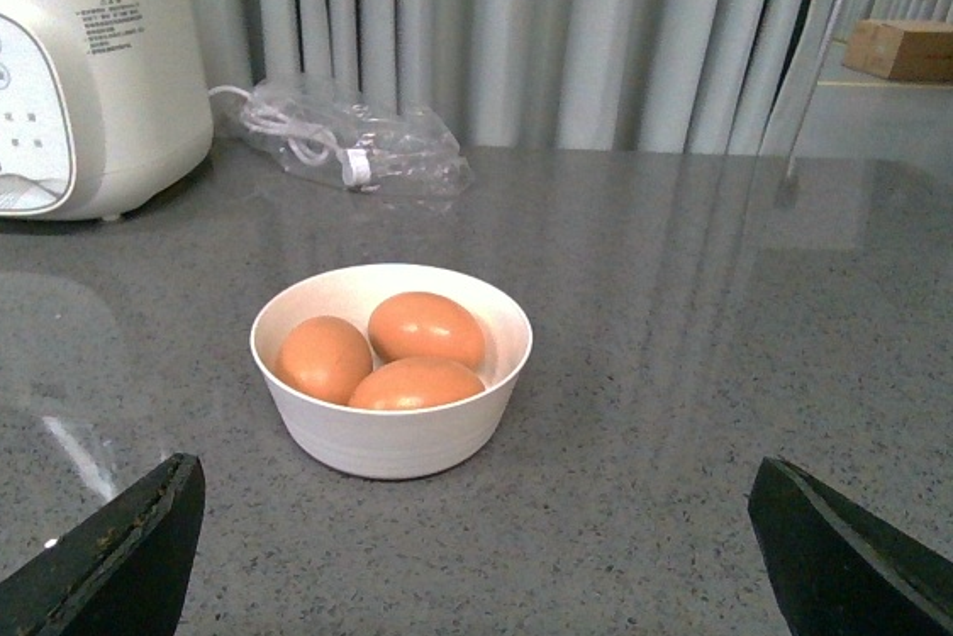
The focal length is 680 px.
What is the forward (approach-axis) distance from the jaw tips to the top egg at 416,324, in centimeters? 18.8 centimeters
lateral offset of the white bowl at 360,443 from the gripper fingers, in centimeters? left by 2.7 centimeters
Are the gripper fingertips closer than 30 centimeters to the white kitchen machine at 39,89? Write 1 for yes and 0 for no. 0
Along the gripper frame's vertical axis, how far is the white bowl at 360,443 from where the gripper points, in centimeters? down by 9.4 centimeters
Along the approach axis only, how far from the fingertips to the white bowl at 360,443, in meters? 0.120 meters
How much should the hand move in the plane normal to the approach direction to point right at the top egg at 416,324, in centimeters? left by 0.7 centimeters / down by 8.2 centimeters
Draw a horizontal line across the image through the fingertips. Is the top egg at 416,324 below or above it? above
